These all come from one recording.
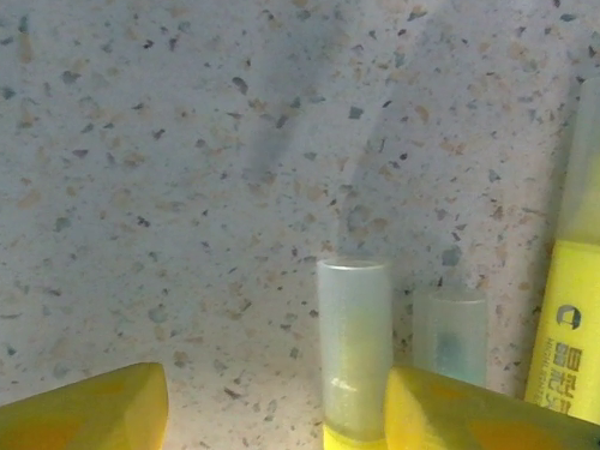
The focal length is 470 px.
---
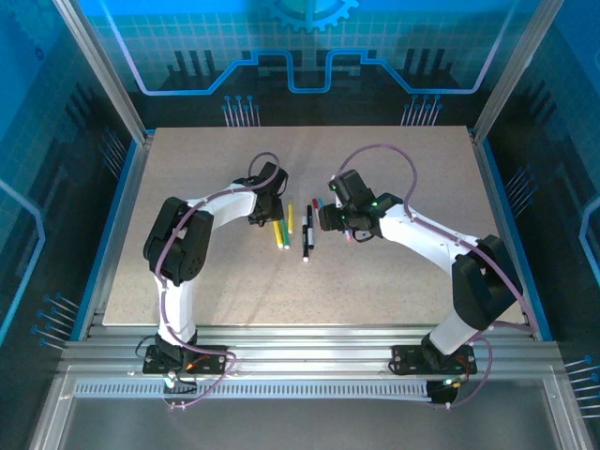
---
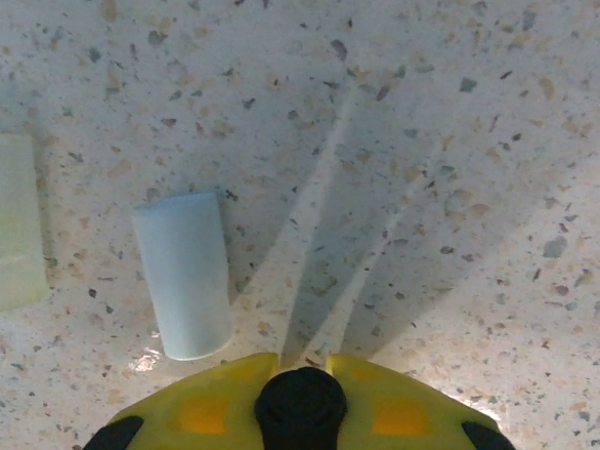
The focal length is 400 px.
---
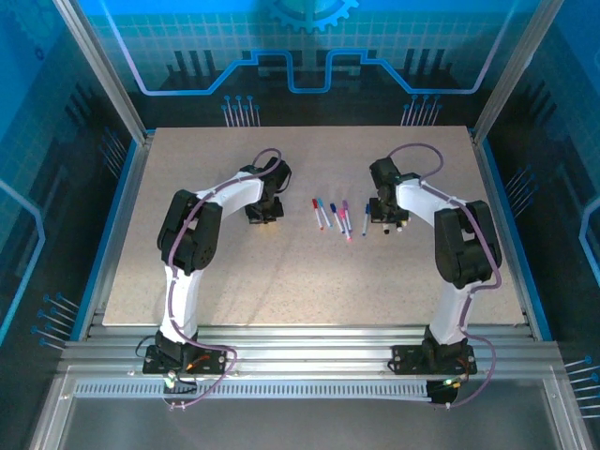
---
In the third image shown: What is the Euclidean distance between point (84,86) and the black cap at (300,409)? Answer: 76 mm
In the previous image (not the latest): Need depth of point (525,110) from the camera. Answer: 78 mm
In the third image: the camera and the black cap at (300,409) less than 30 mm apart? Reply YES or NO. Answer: NO
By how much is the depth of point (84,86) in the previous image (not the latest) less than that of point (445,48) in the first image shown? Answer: 23 mm
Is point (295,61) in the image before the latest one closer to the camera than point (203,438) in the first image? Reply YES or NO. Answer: YES
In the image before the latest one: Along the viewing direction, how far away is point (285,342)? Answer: 92 mm
